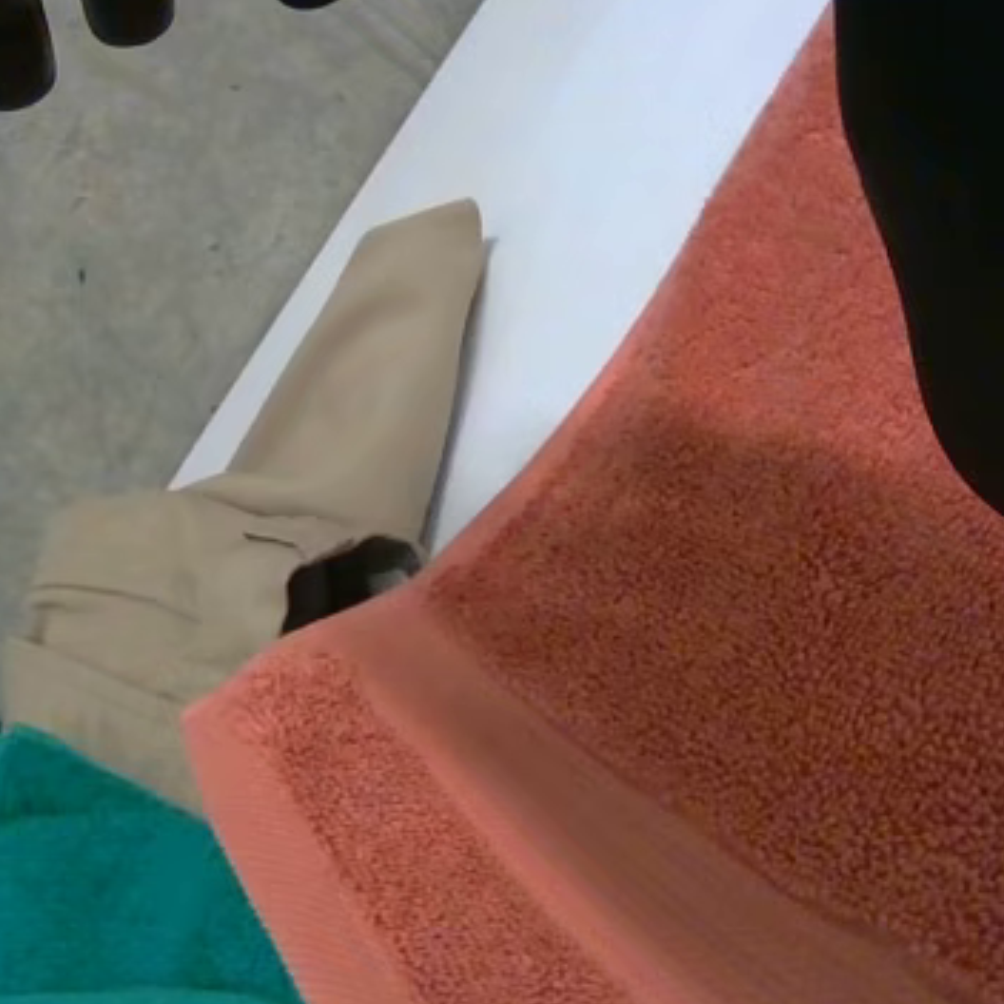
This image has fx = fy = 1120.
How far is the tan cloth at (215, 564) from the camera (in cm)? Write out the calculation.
Real size ≈ 19.5 cm
Edge pixels: (56, 732), (475, 292)
Size in pixels = √((475 − 56)² + (732 − 292)²) = 608 px
Depth = focal length × real size ÷ size in pixels = 1120 × 19.5 ÷ 608 = 35.9 cm
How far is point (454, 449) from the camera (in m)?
0.352
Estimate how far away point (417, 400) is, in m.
0.354
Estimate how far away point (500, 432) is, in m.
0.337
